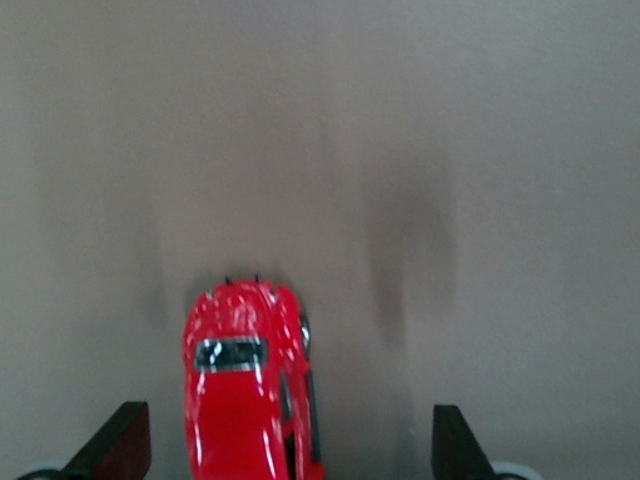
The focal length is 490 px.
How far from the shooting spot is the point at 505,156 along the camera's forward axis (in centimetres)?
16.0

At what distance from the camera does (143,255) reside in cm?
17.7

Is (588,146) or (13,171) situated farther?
(13,171)

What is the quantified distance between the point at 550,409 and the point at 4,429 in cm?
20.7

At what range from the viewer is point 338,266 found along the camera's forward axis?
6.69 inches

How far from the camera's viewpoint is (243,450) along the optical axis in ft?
0.49

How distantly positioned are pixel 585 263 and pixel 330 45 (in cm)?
11.3

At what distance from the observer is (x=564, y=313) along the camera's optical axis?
164 millimetres

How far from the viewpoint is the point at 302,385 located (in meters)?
0.17

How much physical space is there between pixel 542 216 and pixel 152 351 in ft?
0.48

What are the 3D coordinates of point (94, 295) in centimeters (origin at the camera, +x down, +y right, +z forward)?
(2.0, -8.3, 18.0)

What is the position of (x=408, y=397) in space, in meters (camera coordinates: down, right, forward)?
(0.056, 0.032, 0.173)

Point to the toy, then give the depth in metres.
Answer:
[247, 426], 0.150 metres

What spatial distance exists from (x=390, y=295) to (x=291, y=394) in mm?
47

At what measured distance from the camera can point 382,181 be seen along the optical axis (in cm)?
16.5

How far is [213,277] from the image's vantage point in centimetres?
17.5
